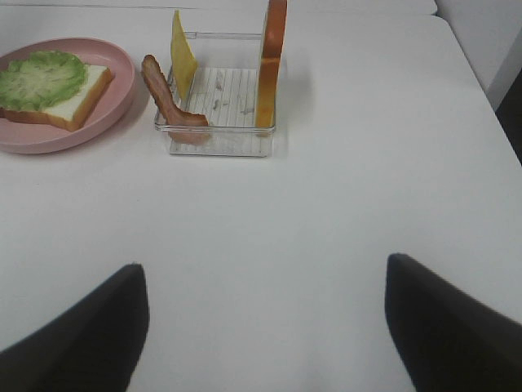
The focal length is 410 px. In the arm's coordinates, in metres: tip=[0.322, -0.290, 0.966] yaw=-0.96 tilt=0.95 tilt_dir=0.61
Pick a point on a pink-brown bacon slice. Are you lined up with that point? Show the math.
Pink-brown bacon slice: pixel (155, 79)
Going straight down, the gripper lands: below the picture
Error right in the picture: about -0.107 m
Error up in the picture: about 0.296 m
Picture right, in the arm's axes = (cos(yaw), sin(yaw)) = (cos(-0.96), sin(-0.96)) = (0.574, -0.819)
Picture up, in the arm's axes = (-sin(yaw), cos(yaw)) = (0.819, 0.574)
Move = error right * picture right + error up * picture up = -0.107 * (0.574, -0.819) + 0.296 * (0.819, 0.574) = (0.181, 0.258) m
New position = tip + move = (0.322, -0.290) + (0.181, 0.258) = (0.503, -0.032) m
Length of the move = sqrt(0.181^2 + 0.258^2) = 0.315 m
Lined up (within 0.02 m)? 0.315 >= 0.02, so no
